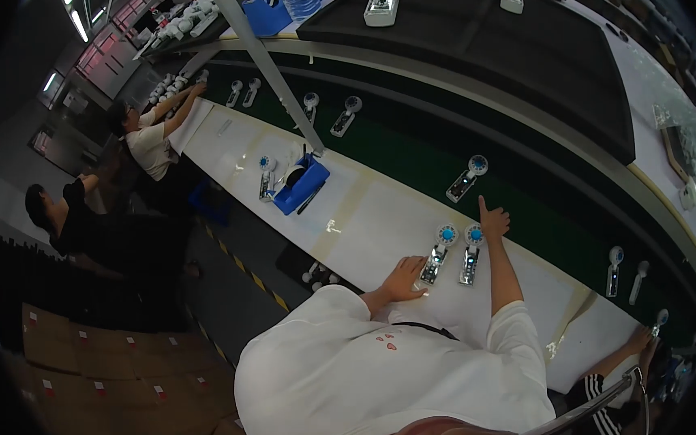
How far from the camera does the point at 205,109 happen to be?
44.41 inches

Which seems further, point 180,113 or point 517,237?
point 180,113

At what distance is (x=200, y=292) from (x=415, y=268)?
1.767 meters

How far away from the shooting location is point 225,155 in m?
1.003

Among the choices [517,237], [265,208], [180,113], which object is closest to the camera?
[517,237]

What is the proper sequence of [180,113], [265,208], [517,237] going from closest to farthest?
[517,237]
[265,208]
[180,113]

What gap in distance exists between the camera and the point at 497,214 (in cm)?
58.1

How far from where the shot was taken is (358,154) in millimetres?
818

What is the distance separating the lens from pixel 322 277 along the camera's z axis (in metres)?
1.407

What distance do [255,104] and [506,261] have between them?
3.833ft

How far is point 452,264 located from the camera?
24.90 inches

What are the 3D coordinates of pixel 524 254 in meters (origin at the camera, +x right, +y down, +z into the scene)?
(0.501, 0.112, 0.579)

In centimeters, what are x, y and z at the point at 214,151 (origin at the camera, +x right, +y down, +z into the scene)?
(-63.4, -30.4, 102.9)

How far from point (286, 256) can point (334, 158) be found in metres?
0.862

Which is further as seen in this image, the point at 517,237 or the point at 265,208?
the point at 265,208

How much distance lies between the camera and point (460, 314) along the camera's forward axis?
1.937 feet

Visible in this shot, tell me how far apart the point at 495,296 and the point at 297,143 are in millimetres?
808

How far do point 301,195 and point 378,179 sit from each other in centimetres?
25.0

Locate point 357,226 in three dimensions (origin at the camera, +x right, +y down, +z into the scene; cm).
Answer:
(2.9, 2.8, 76.5)

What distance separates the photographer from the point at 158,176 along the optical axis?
3.785ft

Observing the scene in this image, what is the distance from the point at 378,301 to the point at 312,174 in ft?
1.389

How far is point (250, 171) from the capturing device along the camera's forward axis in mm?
925
